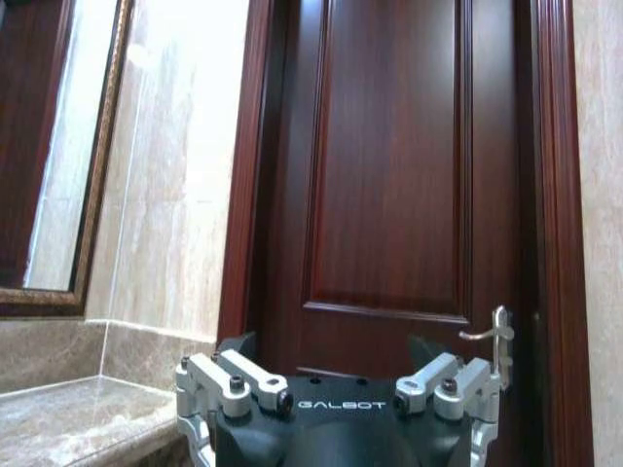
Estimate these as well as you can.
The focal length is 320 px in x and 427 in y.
Operator: What's nearer the camera in this picture, point (23, 39) or point (196, 305)?
Robot: point (196, 305)
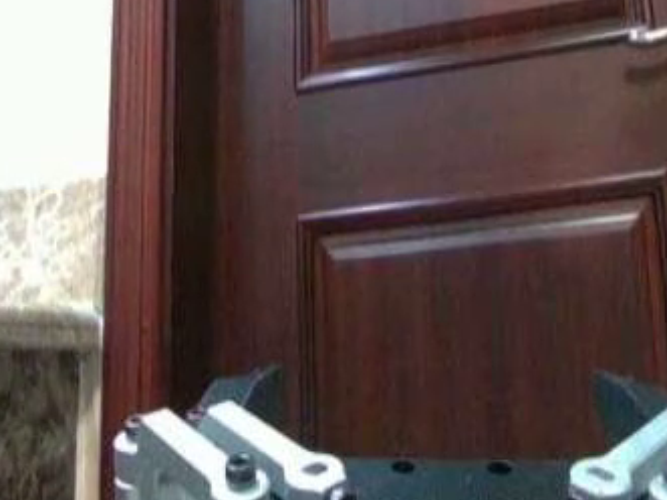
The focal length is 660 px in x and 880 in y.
Operator: What's nearer the camera in this picture, point (347, 480) or point (129, 99)?
Robot: point (347, 480)
